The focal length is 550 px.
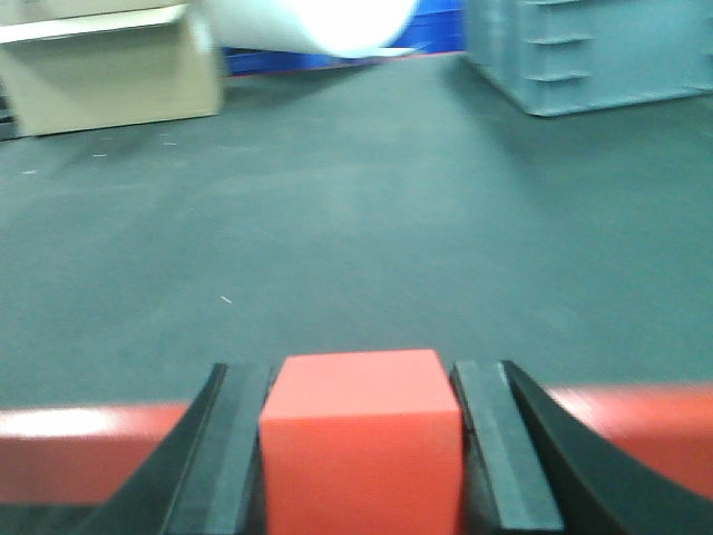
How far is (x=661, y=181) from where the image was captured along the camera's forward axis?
74.3 centimetres

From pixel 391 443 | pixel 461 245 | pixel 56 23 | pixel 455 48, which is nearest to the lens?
pixel 391 443

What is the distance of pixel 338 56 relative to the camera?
4.339 feet

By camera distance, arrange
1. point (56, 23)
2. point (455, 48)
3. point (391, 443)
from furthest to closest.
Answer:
point (455, 48)
point (56, 23)
point (391, 443)

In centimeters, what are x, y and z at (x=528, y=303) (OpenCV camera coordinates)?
(17.5, 5.5, 56.2)

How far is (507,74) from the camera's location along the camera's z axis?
109.8 cm

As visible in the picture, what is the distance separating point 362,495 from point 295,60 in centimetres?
155.9

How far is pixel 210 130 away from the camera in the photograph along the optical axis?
1.163 m

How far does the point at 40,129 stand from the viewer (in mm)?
1242

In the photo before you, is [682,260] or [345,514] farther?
[682,260]

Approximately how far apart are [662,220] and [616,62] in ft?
1.306

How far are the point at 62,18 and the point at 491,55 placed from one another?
0.913 meters

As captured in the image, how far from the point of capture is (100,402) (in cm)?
51.6

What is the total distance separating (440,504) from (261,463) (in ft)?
0.102

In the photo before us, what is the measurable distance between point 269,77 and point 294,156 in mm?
589

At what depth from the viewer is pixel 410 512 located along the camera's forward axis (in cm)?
9.5

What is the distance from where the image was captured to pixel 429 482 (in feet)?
0.308

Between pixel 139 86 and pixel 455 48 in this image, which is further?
pixel 455 48

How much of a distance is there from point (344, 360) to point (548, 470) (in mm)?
45

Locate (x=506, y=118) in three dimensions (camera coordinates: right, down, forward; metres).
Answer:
(0.273, -0.237, 1.007)

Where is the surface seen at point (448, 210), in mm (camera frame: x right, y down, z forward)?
(126, -53, 752)

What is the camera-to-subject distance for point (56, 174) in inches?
41.26

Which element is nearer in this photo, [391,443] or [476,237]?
[391,443]
